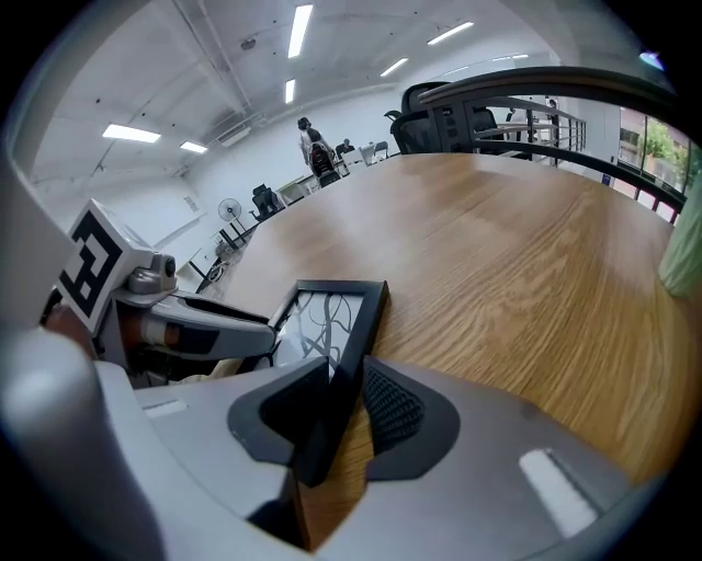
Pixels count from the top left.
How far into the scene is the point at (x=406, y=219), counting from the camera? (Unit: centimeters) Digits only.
23
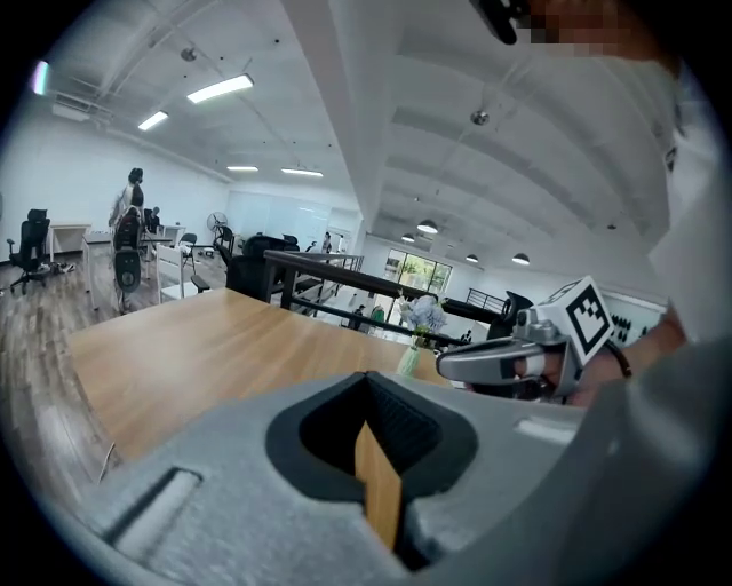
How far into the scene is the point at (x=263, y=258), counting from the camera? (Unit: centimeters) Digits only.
96
